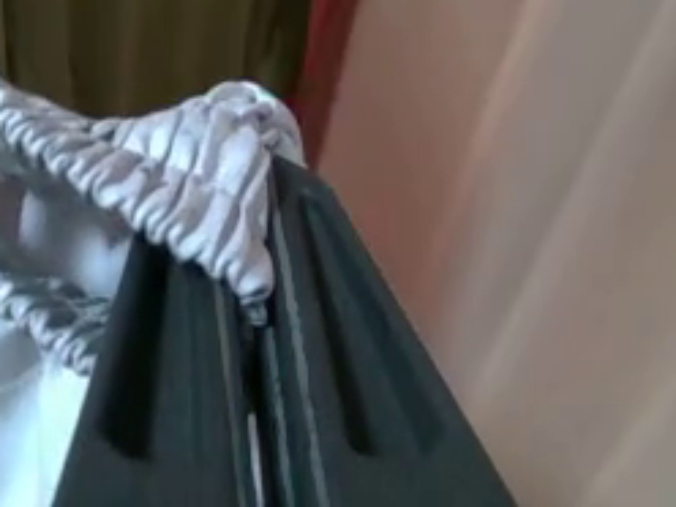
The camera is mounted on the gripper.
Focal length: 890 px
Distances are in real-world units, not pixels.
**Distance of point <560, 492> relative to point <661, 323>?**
About 7.1 inches.

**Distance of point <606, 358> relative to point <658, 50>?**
About 8.5 inches.

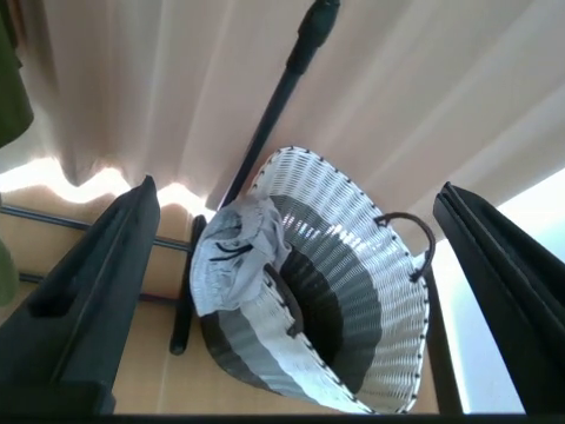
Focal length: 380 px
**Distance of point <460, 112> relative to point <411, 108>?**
About 4.3 inches.

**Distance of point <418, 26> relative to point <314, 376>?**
About 24.5 inches.

